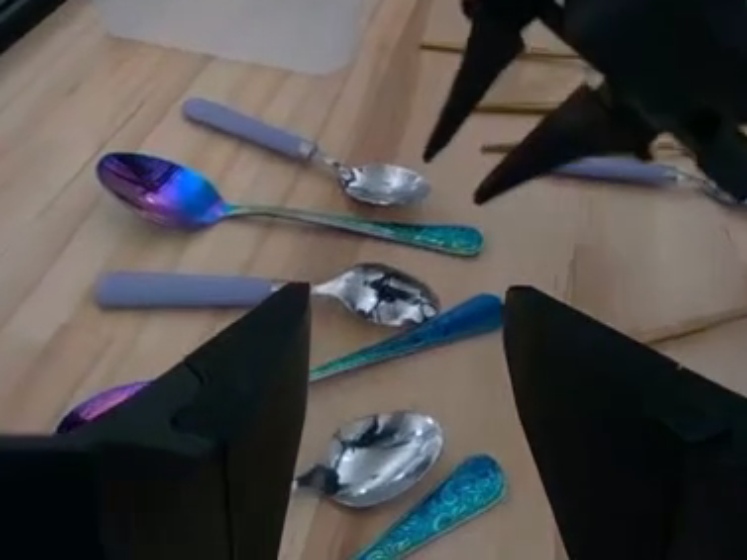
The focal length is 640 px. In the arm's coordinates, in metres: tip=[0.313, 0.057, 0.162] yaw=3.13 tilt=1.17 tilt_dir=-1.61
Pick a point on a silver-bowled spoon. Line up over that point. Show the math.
Silver-bowled spoon: pixel (385, 185)
Going straight down, the gripper lands: below the image
Gap right in the image ≈ 0.013 m
Gap up in the image ≈ 0.204 m
Image right, in the arm's axes = (cos(yaw), sin(yaw)) = (cos(3.13), sin(3.13)) = (-1.000, 0.012)
Image up, in the arm's axes = (-sin(yaw), cos(yaw)) = (-0.012, -1.000)
Move = gap right * image right + gap up * image up = 0.013 * (-1.000, 0.012) + 0.204 * (-0.012, -1.000) = (-0.015, -0.204) m
Goal = tip + move = (0.313, 0.057) + (-0.015, -0.204) = (0.298, -0.147) m
Length of the move = sqrt((-0.015)^2 + (-0.204)^2) = 0.205 m
Lined up before the move (within 0.02 m)? 0.205 >= 0.02, so no
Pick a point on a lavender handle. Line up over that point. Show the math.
Lavender handle: pixel (205, 111)
Going straight down, the gripper lands: below the image
Gap right in the image ≈ -0.098 m
Gap up in the image ≈ 0.263 m
Image right, in the arm's axes = (cos(yaw), sin(yaw)) = (cos(3.13), sin(3.13)) = (-1.000, 0.012)
Image up, in the arm's axes = (-sin(yaw), cos(yaw)) = (-0.012, -1.000)
Move = gap right * image right + gap up * image up = -0.098 * (-1.000, 0.012) + 0.263 * (-0.012, -1.000) = (0.095, -0.264) m
Goal = tip + move = (0.313, 0.057) + (0.095, -0.264) = (0.408, -0.207) m
Length of the move = sqrt(0.095^2 + (-0.264)^2) = 0.281 m
Lined up before the move (within 0.02 m)? 0.281 >= 0.02, so no
